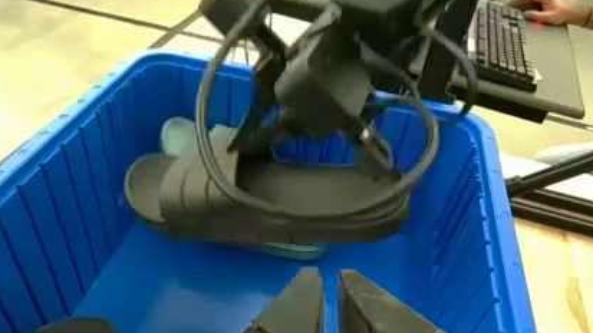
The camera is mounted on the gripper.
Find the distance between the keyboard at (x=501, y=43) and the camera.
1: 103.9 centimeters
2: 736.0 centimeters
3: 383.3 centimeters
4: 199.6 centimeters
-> 1
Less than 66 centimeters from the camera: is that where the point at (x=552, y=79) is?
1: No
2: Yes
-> 1
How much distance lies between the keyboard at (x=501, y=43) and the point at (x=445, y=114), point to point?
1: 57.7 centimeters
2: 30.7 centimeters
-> 1
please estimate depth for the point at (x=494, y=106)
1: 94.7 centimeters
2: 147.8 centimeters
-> 1
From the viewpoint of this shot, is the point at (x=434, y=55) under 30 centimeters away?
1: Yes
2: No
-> 2
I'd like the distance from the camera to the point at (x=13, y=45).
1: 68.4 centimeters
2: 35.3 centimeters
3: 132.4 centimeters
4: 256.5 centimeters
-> 4
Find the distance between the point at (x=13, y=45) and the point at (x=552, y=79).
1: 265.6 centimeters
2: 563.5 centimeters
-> 1
